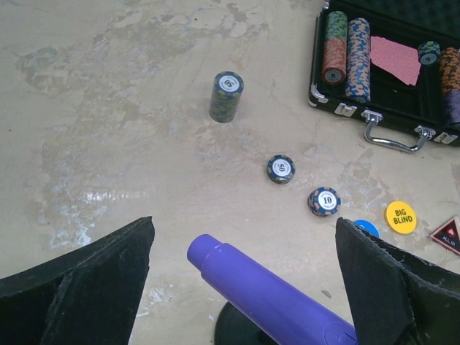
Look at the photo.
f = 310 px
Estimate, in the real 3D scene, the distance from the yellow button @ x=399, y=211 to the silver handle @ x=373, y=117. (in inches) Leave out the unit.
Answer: 5.9
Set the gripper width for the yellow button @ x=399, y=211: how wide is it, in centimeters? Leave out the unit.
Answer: 5.0
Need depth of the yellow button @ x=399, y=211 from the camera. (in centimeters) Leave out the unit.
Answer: 46.6
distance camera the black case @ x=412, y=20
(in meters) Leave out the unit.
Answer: 0.587
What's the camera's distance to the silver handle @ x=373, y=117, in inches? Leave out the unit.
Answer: 19.2
